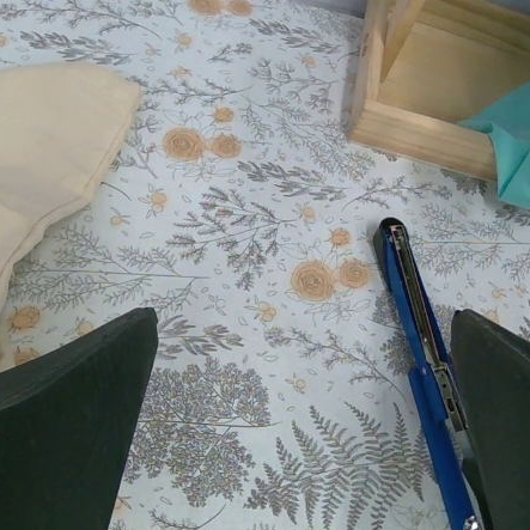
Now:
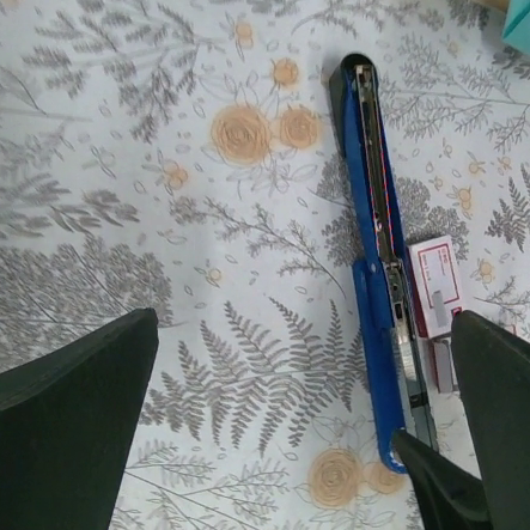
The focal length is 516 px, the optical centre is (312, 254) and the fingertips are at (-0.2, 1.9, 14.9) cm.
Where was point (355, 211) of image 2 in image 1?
[405, 332]
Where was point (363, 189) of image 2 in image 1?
[408, 314]
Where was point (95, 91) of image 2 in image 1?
[211, 259]
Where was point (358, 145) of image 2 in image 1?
[400, 282]
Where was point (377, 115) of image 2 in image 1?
[411, 259]
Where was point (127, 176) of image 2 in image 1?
[234, 314]
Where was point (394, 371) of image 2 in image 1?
[454, 460]
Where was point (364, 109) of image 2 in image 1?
[400, 255]
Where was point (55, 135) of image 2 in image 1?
[186, 289]
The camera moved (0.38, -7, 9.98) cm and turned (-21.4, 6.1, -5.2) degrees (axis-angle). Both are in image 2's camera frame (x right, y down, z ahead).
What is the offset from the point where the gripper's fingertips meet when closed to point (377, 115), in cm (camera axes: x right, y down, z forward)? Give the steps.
Same point in image 1: (411, 259)
Lens distortion: small
With the camera's turn undone = (411, 259) rotated by (21.4, -6.1, 5.2) degrees = (367, 66)
Shift in y = 66 - 115 = -49 px
Pixels from centre = 66 - 254 = -188 px
Depth = (focal length * move down - pixels from centre * move ahead) / shift = (516 * (-7) - (-188) * 9.98) / (-49) = (-3612 - (-1876.24)) / (-49) = -1735.76 / (-49) = 35.4 cm
Right of the camera = (x - centre x) * depth / focal length = (377 - 312) * 35.4 / 516 = 4.5 cm
Down from the camera = (y - centre y) * depth / focal length = (115 - 254) * 35.4 / 516 = -9.5 cm
Offset = (right, down, depth) - fingertips = (4.5, -9.5, 35.4) - (-0.2, 1.9, 14.9) = (4.7, -11.4, 20.5) cm
Would the fingertips close on that exact spot? no
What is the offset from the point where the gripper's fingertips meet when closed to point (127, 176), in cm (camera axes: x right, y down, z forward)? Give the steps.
Same point in image 1: (234, 314)
Lens distortion: small
With the camera's turn undone = (234, 314) rotated by (21.4, -6.1, 5.2) degrees = (177, 107)
Shift in y = 107 - 176 = -69 px
Pixels from centre = 107 - 254 = -147 px
Depth = (focal length * move down - pixels from centre * move ahead) / shift = (516 * (-7) - (-147) * 9.98) / (-69) = (-3612 - (-1467.06)) / (-69) = -2144.94 / (-69) = 31.1 cm
Right of the camera = (x - centre x) * depth / focal length = (127 - 312) * 31.1 / 516 = -11.2 cm
Down from the camera = (y - centre y) * depth / focal length = (176 - 254) * 31.1 / 516 = -4.7 cm
Offset = (right, down, depth) - fingertips = (-11.2, -4.7, 31.1) - (-0.2, 1.9, 14.9) = (-11.0, -6.6, 16.2) cm
Would the fingertips close on that exact spot? no
